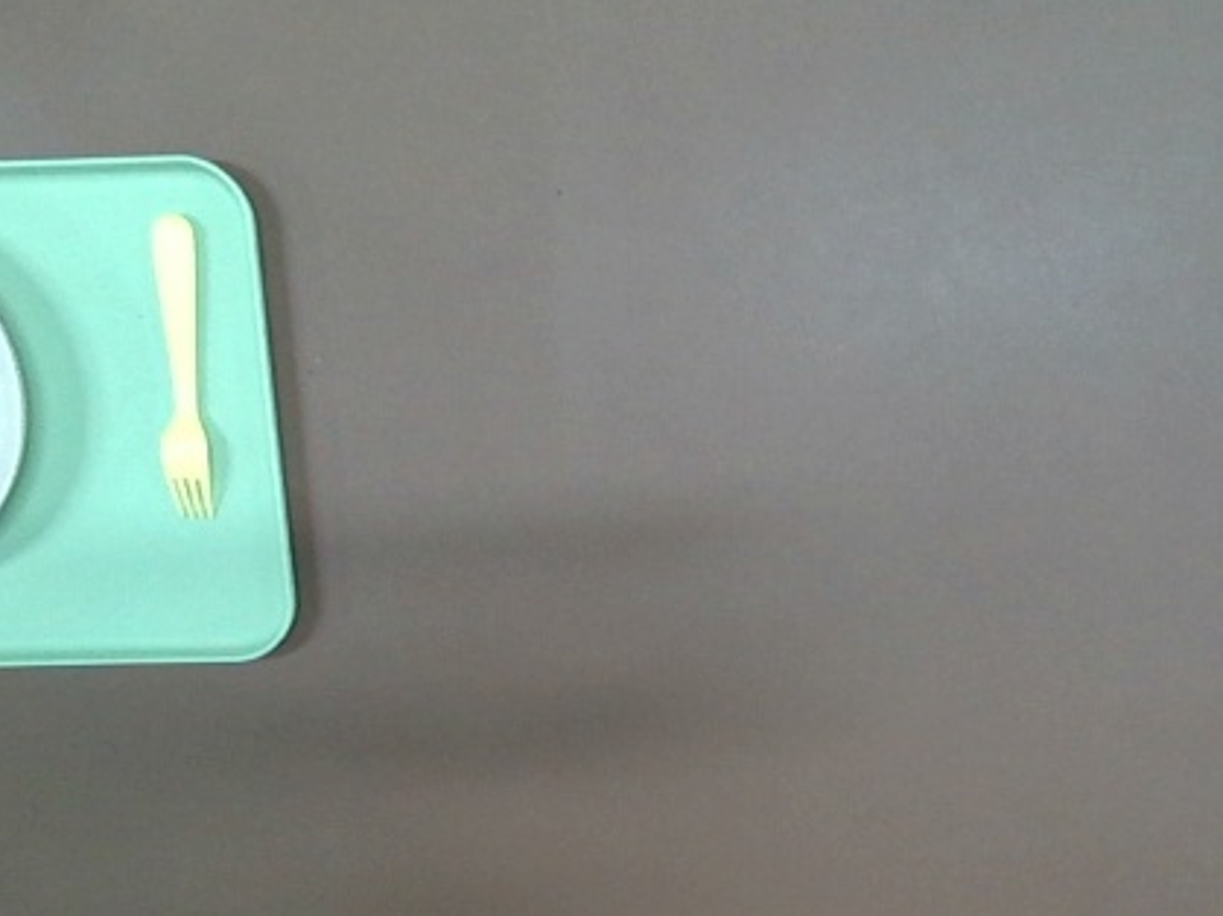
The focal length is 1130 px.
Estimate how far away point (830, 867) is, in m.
0.648
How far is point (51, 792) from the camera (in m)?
0.649
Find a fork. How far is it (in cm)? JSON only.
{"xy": [176, 266], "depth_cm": 57.9}
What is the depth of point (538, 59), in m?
0.563
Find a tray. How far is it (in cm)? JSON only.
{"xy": [86, 573], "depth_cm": 62.0}
